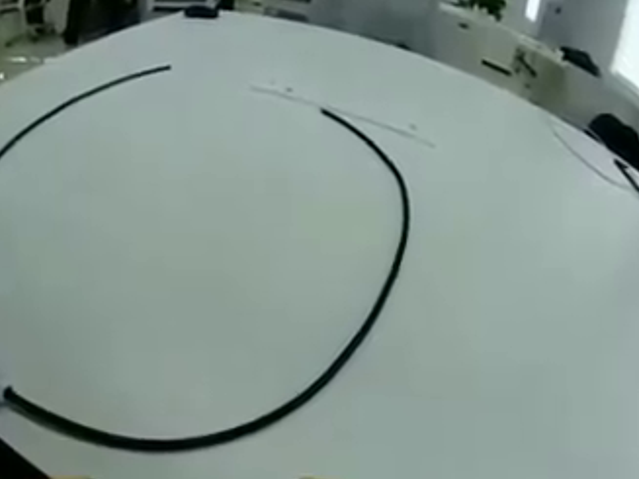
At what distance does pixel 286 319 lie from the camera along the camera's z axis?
293 mm

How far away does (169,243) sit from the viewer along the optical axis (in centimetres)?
32.7

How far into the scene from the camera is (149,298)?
0.280 m

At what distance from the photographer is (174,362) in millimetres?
246

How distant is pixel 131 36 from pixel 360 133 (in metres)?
0.646

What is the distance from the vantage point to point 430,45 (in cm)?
130.0

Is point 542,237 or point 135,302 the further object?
point 542,237

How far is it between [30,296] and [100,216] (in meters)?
0.106

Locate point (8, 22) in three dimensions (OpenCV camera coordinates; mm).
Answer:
(-3531, -2989, 3588)

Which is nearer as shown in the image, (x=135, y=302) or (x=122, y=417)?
(x=122, y=417)

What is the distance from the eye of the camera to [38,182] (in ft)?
1.176

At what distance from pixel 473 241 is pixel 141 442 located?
0.369 m

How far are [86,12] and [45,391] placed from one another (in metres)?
4.435

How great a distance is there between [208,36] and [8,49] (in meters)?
4.401

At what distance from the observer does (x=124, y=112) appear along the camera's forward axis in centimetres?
50.2

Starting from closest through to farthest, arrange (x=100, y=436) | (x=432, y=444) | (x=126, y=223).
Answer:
1. (x=100, y=436)
2. (x=432, y=444)
3. (x=126, y=223)

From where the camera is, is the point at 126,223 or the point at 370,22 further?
the point at 370,22

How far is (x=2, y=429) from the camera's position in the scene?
17.6 centimetres

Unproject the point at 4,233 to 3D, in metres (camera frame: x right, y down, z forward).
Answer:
(-0.281, -0.016, 0.297)

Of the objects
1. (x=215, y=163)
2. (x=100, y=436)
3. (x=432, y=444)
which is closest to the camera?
(x=100, y=436)

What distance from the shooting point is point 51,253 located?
11.50 inches

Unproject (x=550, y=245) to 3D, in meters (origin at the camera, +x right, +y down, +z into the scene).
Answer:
(0.297, -0.005, 0.468)

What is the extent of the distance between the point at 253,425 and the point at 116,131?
398 mm
